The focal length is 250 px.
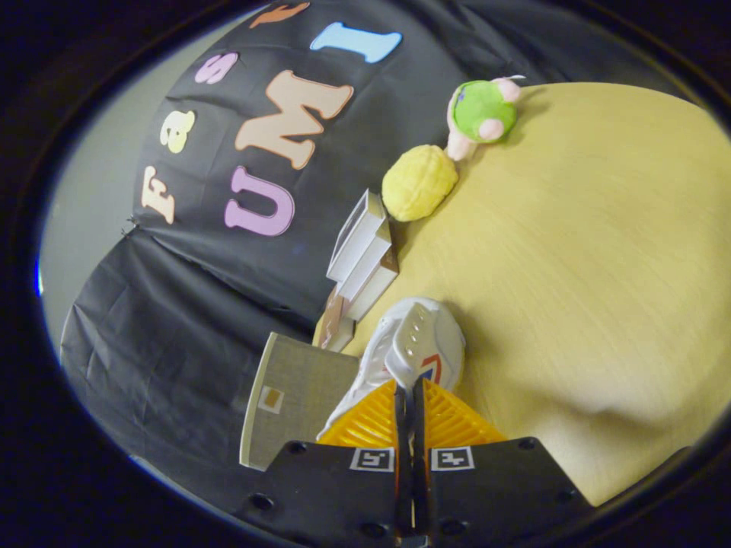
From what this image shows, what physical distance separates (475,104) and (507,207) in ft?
0.678

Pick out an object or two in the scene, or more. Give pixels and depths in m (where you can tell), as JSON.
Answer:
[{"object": "yellow table", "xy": [590, 274], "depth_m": 0.129}, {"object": "yellow plush", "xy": [418, 183], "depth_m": 0.389}, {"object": "white shoe", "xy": [418, 346]}, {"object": "green plush toy", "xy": [483, 113], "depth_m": 0.268}, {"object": "grey storage box", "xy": [292, 396], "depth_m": 0.300}]

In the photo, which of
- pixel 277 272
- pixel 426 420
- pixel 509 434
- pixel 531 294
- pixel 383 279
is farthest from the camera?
pixel 277 272

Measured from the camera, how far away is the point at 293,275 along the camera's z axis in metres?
1.131

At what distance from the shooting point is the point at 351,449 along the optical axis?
66 millimetres

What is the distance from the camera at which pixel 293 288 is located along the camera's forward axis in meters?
1.182

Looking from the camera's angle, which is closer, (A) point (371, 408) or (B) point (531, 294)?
(A) point (371, 408)

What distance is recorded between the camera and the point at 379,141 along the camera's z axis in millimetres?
724

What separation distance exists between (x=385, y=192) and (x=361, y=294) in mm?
235

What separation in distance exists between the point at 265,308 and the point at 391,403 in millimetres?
1146

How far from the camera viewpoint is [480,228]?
0.289 meters

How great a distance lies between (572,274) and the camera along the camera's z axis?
14.5 centimetres

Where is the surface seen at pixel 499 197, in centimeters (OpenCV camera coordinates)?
(16.9, -11.8, 27.7)

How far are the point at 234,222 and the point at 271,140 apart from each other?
1.444ft

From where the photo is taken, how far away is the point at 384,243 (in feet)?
1.495

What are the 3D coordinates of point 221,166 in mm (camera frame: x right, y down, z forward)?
(-615, -500, 812)

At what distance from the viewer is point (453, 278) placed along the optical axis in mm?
296

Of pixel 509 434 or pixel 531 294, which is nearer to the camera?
pixel 509 434
